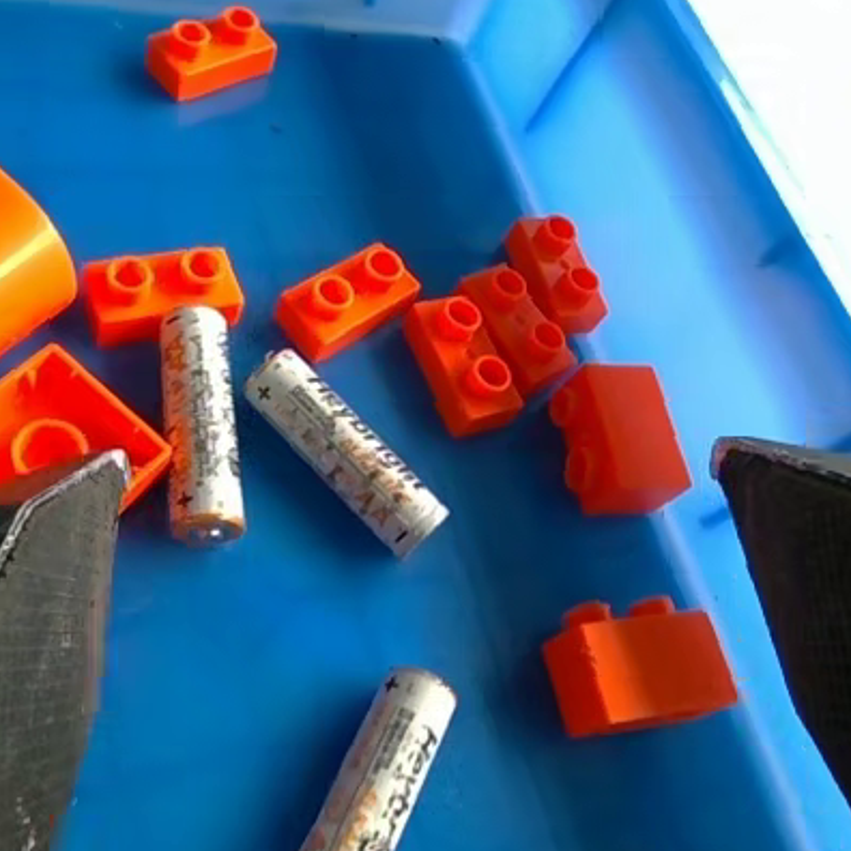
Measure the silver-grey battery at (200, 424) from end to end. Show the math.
True size ≈ 4.8 cm
Opposite edges: (193, 308), (209, 544)
Apparent size = √((209 - 193)² + (544 - 308)²) = 237 px
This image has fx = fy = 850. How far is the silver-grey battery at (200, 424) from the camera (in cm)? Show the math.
Depth = focal length · true size / apparent size = 850 · 4.8 / 237 = 17.2 cm
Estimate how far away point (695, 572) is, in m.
0.184
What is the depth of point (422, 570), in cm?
17.3
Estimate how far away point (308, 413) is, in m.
0.168
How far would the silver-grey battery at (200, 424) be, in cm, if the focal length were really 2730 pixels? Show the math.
Depth = focal length · true size / apparent size = 2730 · 4.8 / 237 = 55.3 cm
